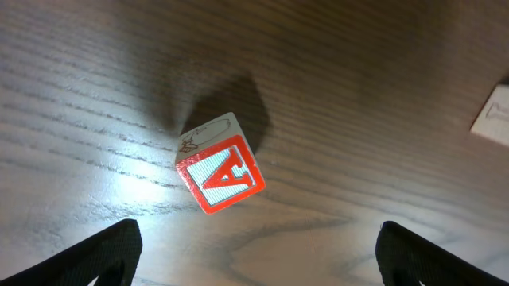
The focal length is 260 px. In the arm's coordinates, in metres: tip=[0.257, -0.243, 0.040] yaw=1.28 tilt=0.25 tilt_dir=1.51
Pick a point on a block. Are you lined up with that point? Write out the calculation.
Block: at (218, 170)
Spot straight below the gripper: (242, 199)
Error right in the image ≈ -0.010 m
Error up in the image ≈ 0.016 m
Image right, in the arm's axes = (cos(yaw), sin(yaw)) = (cos(1.28), sin(1.28)) = (0.287, 0.958)
Image up, in the arm's axes = (-sin(yaw), cos(yaw)) = (-0.958, 0.287)
Move = error right × image right + error up × image up = -0.010 × (0.287, 0.958) + 0.016 × (-0.958, 0.287) = (-0.018, -0.005) m
New position = tip + move = (0.257, -0.243) + (-0.018, -0.005) = (0.239, -0.248) m
Length of the move = √((-0.018)² + (-0.005)²) = 0.019 m
Lined up (within 0.02 m)? 0.019 < 0.02, so yes
